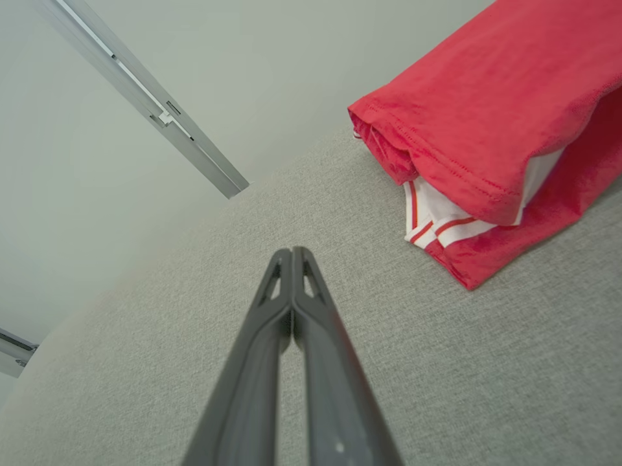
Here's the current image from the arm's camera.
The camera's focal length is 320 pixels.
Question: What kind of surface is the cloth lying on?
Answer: It is lying on a plain grey surface with a fine, speckled texture.

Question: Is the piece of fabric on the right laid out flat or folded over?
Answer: Folded over

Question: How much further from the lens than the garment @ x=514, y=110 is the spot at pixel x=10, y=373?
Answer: ~66.9cm

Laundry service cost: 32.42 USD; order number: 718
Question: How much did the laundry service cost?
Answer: The laundry service cost 32.42 USD.

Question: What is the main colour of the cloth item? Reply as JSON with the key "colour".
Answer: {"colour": "red"}

